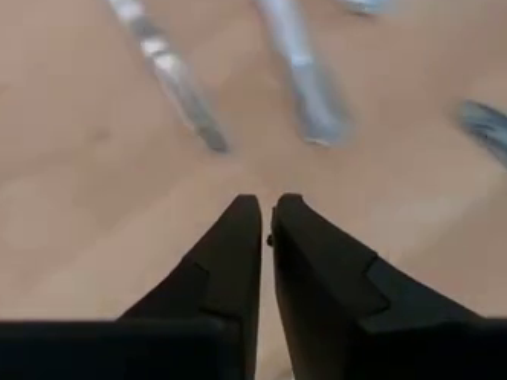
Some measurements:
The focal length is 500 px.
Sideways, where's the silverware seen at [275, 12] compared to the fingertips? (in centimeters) 1.4 cm right
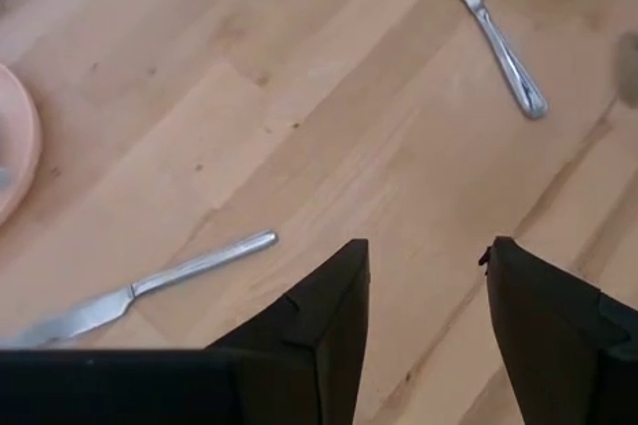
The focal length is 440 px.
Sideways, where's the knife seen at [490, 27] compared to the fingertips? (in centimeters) 8.3 cm right
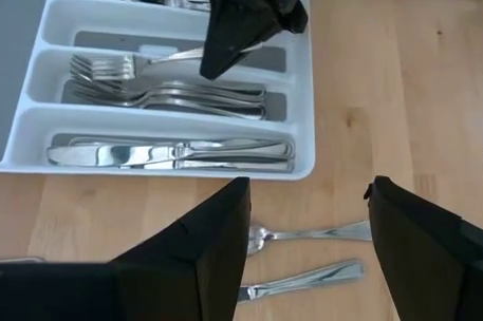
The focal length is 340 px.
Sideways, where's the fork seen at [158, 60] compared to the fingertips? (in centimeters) 13.4 cm left
